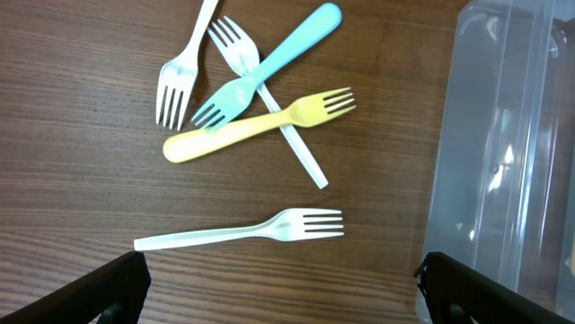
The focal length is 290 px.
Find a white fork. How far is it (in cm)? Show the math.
Pixel: (290, 225)
Edge pixels: (136, 239), (342, 220)
Size in the image = √((342 − 136)² + (239 − 220)²) = 207 px
Actual size ≈ 16.9 cm
Depth = focal length × actual size ÷ size in the image = 290 × 16.9 ÷ 207 = 23.7 cm
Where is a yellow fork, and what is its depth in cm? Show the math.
Pixel: (308, 112)
Edge pixels: (165, 154), (352, 98)
Size in the image = √((352 − 165)² + (154 − 98)²) = 195 px
Actual size ≈ 16.3 cm
Depth = focal length × actual size ÷ size in the image = 290 × 16.3 ÷ 195 = 24.2 cm
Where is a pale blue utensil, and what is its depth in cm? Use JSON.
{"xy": [228, 103], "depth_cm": 23.1}
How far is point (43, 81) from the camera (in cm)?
23.0
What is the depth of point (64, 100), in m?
0.23
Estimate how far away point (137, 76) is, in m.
0.24
